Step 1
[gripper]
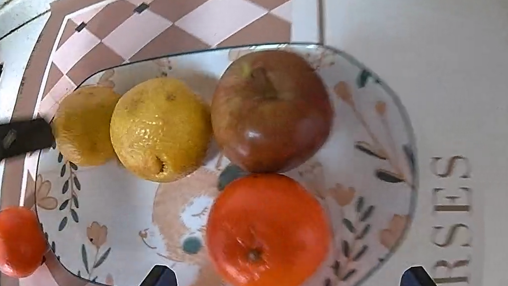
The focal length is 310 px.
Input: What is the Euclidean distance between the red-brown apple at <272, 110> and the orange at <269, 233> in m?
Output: 0.056 metres.
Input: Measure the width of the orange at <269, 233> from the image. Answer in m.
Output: 0.059 metres.
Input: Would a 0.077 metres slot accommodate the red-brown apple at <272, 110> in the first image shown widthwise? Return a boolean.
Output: True
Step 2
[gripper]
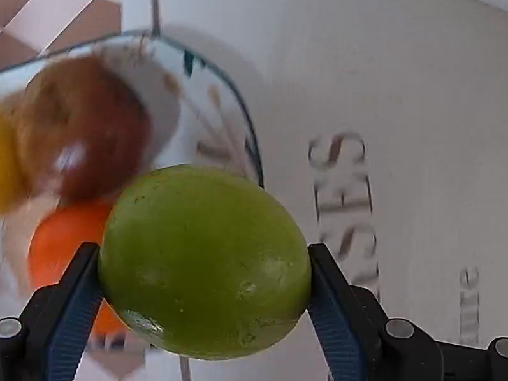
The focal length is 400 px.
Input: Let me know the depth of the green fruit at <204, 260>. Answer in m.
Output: 0.089 metres.
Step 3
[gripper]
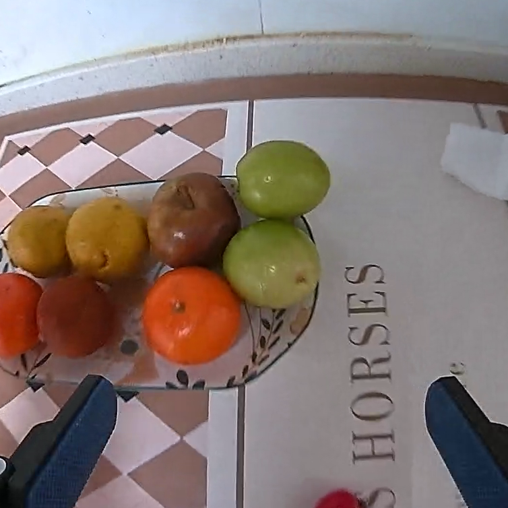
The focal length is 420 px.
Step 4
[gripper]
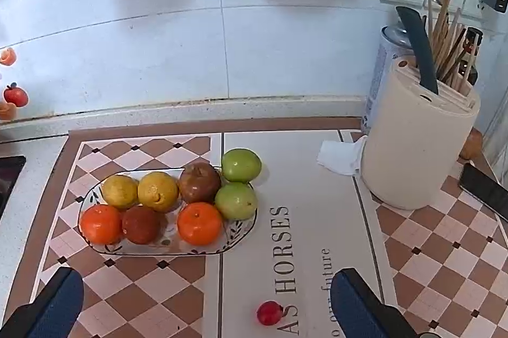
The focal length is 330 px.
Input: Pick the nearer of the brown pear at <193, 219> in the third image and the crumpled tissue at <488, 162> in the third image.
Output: The brown pear.
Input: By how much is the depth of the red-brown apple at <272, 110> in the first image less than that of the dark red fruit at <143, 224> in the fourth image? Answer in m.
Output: 0.313 metres.
